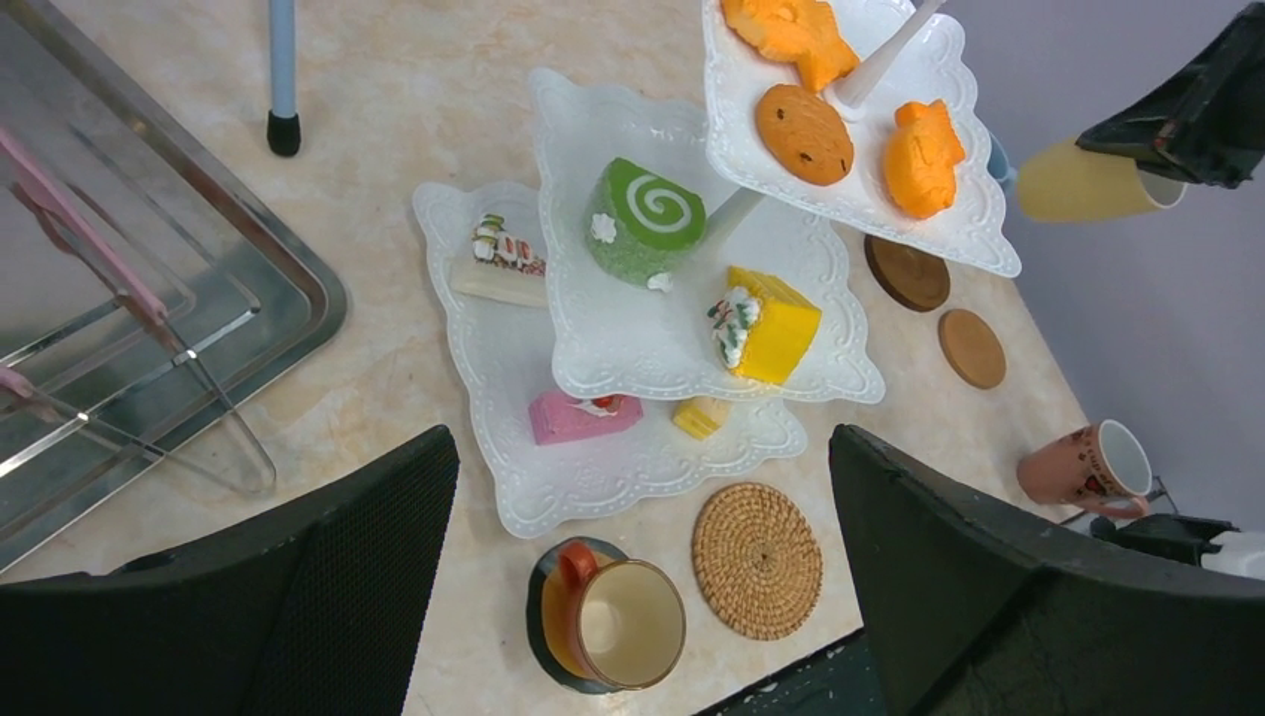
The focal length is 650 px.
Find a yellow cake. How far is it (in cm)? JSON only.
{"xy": [766, 319], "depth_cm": 31.2}
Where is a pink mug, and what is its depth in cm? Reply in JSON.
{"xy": [1086, 470], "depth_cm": 56.1}
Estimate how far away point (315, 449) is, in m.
0.360
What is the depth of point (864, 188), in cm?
25.3
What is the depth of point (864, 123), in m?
0.265
